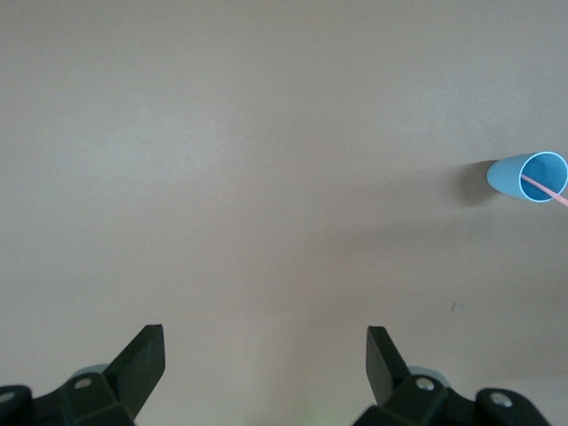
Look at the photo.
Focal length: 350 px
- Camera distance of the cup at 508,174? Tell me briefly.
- Around 55.2 centimetres.
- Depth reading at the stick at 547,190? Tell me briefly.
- Depth: 50.7 centimetres.
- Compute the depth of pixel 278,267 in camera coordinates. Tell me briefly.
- About 64.0 centimetres.
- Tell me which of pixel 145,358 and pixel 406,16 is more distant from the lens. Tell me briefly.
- Farther: pixel 406,16
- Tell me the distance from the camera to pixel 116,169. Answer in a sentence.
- It's 60.6 centimetres away.
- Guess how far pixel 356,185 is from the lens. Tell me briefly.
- Approximately 62.1 centimetres.
